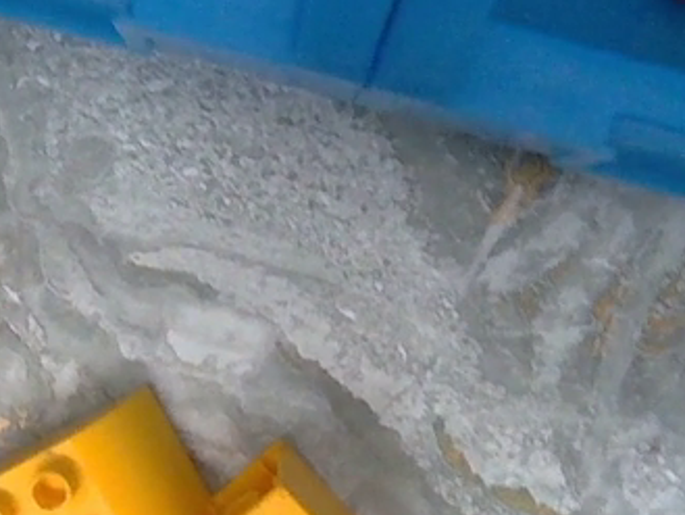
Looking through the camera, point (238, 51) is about 5.1 in away.
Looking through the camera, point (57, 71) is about 7.1 in away.
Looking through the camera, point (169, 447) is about 7.2 in away.
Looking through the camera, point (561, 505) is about 7.7 in away.
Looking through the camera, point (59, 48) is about 7.1 in away.
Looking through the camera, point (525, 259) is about 7.5 in away.
